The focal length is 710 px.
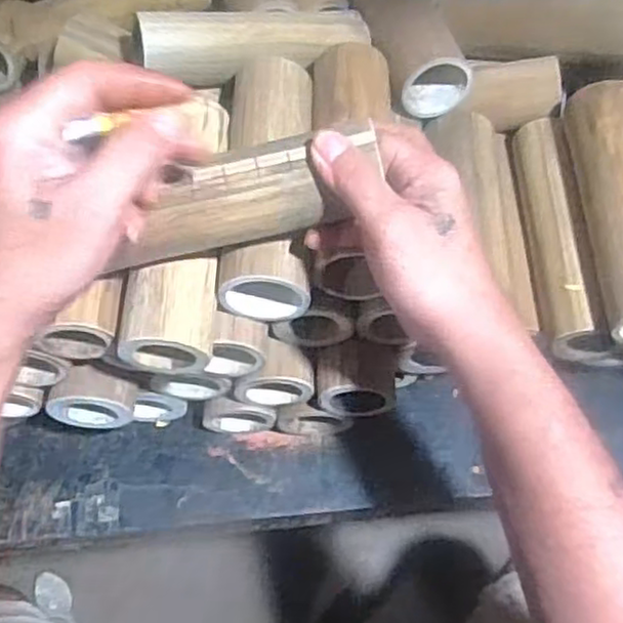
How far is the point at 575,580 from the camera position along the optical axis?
31.9 cm

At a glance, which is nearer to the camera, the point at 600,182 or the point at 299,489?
the point at 600,182

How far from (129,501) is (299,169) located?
0.998 ft

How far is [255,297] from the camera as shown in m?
0.426

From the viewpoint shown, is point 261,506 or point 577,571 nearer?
point 577,571

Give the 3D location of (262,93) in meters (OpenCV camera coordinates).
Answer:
(-0.033, -0.148, 0.473)

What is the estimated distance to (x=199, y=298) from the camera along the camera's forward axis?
1.337 feet

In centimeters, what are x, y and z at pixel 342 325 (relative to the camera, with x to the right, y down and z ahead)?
(2.0, 0.8, 46.8)

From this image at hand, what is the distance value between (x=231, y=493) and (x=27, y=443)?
159mm

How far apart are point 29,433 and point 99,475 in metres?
0.065

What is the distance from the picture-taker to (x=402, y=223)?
0.327 m

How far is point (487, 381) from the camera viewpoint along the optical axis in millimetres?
334

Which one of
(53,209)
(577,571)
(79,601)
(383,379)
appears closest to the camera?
(53,209)

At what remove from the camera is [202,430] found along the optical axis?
0.556 meters

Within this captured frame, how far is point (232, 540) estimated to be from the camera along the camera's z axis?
1.030 m

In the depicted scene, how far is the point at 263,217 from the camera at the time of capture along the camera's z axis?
1.212 feet

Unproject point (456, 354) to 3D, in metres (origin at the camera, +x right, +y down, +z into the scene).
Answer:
(0.068, 0.019, 0.337)

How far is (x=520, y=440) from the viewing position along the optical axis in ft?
1.080

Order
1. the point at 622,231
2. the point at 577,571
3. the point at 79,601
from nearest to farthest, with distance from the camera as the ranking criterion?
1. the point at 577,571
2. the point at 622,231
3. the point at 79,601

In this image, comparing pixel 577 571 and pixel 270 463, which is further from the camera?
pixel 270 463

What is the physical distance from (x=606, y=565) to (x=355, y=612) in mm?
772

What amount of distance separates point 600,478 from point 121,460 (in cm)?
35.4

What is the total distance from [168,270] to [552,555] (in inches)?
9.62
